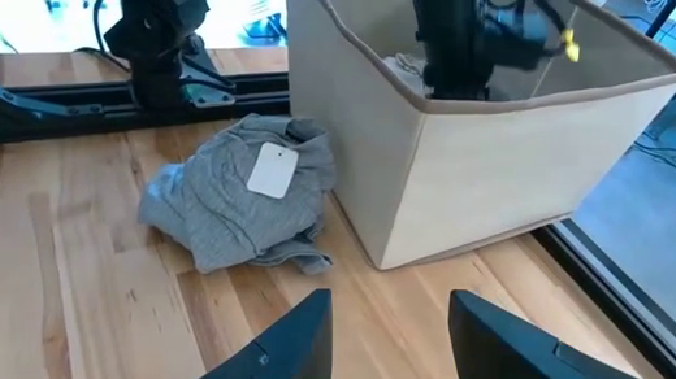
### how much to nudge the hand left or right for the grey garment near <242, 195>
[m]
left: 0.115 metres

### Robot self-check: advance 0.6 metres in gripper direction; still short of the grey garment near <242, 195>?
no

